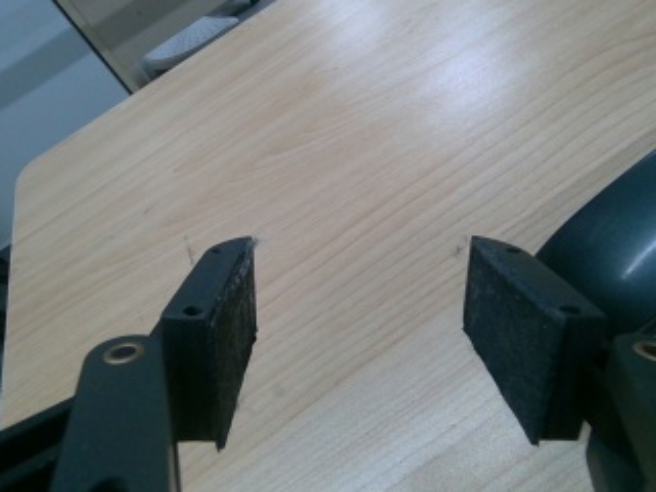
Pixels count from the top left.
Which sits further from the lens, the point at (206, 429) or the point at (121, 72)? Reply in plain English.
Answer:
Ranking the point at (121, 72) and the point at (206, 429) by depth, the farther comes out as the point at (121, 72).
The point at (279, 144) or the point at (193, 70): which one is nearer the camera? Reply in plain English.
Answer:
Comparing the point at (279, 144) with the point at (193, 70), the nearer to the camera is the point at (279, 144).
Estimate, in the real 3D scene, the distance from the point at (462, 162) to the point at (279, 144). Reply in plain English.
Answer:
distance from the point at (462, 162) to the point at (279, 144) is roughly 5.3 inches
